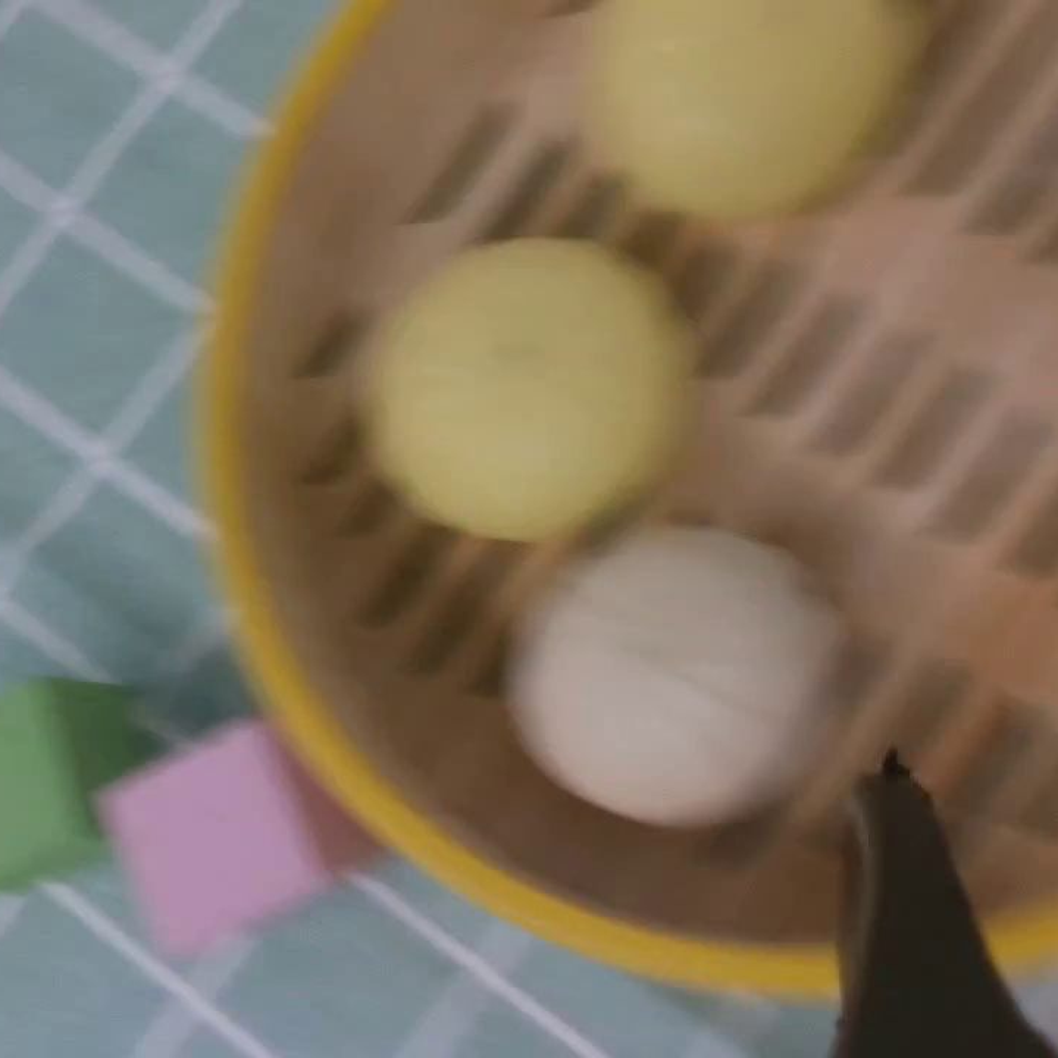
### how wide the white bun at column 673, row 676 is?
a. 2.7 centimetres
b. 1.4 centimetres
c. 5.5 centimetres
c.

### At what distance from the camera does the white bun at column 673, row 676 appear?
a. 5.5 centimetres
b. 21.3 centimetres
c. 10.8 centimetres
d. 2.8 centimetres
b.

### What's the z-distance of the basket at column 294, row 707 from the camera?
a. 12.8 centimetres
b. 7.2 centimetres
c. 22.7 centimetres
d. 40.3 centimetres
c.

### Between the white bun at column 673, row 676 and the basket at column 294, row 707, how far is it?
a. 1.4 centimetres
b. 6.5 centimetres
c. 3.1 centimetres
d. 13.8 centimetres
b.

